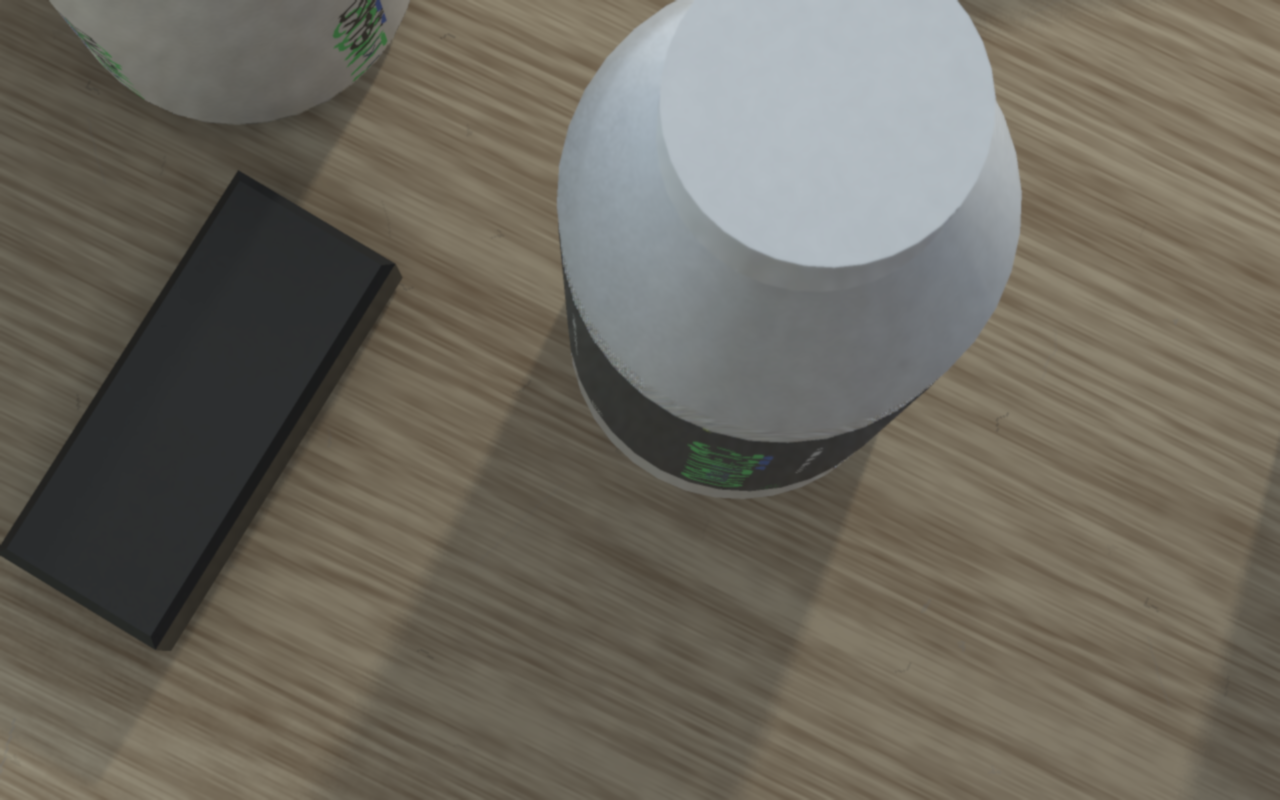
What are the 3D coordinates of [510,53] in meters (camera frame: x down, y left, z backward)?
(-0.052, 0.019, -0.341)

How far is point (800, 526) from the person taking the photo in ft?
1.09

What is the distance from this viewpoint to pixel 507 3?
0.34 metres

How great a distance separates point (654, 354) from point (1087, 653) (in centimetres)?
12.2

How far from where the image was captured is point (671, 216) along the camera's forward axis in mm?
220

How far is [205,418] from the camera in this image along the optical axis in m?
0.32

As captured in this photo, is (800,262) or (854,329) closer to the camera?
(800,262)

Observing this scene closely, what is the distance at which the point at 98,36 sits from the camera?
0.30 m

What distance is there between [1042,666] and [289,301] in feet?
0.40

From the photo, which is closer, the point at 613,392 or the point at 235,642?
the point at 613,392

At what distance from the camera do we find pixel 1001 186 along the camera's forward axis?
236 millimetres

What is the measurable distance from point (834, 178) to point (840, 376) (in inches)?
1.38

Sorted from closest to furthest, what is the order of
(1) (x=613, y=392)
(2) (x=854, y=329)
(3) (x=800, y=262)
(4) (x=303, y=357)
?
(3) (x=800, y=262) < (2) (x=854, y=329) < (1) (x=613, y=392) < (4) (x=303, y=357)

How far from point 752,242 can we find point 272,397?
0.444ft

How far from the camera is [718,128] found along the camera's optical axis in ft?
0.66

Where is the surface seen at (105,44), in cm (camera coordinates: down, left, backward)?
(-4.7, 7.1, -30.3)

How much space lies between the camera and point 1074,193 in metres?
0.34

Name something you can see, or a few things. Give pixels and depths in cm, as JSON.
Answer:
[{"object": "bottle", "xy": [780, 231], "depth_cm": 20.1}]
